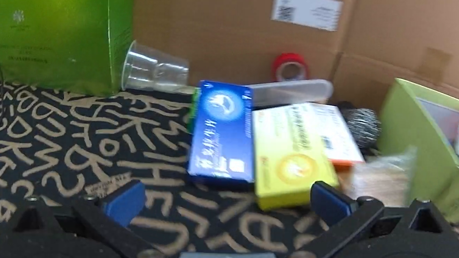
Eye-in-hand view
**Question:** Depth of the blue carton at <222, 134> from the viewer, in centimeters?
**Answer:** 23.9 centimeters

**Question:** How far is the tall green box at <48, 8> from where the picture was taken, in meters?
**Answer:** 0.226 meters

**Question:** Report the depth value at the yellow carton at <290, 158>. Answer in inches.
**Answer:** 8.8 inches

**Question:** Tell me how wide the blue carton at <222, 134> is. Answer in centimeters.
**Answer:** 5.5 centimeters

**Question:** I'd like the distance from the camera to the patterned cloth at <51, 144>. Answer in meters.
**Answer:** 0.223 meters

